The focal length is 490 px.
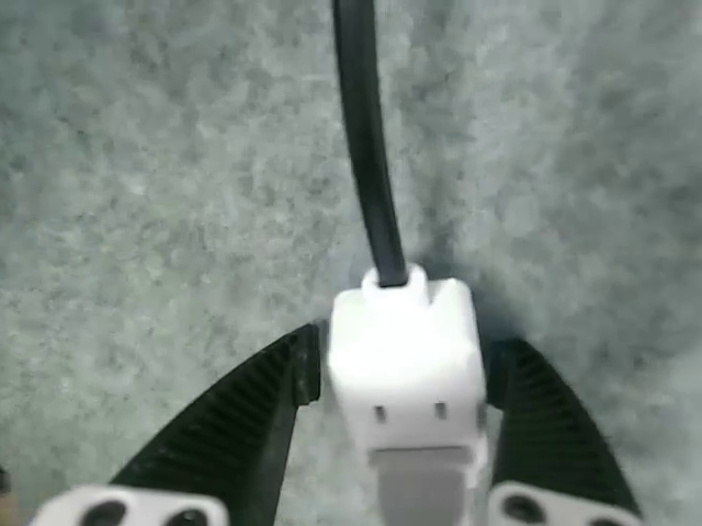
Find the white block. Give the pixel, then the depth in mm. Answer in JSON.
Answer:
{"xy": [406, 362], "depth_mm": 93}

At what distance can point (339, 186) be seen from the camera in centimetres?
10.2

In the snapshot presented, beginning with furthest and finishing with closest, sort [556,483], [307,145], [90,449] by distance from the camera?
[90,449], [307,145], [556,483]

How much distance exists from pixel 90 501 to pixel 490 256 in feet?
0.273

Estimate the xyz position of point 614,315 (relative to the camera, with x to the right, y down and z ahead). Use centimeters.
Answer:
(5.6, 1.1, 10.9)

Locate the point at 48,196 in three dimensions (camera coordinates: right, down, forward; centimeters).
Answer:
(-7.1, -1.5, 11.3)

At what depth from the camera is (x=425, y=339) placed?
93 mm

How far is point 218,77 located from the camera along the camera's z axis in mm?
94

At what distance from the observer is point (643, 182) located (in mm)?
93

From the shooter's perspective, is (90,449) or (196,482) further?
(90,449)

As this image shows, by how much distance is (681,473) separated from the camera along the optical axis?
130 mm

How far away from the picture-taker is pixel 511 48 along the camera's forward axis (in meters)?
0.085

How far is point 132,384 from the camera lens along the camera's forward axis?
0.463 feet

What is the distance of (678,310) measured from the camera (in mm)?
106

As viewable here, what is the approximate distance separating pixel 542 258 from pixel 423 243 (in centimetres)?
2.5

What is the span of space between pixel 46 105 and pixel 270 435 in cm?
8.1

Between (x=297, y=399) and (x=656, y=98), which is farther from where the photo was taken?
(x=297, y=399)

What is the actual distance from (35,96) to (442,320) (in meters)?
0.094
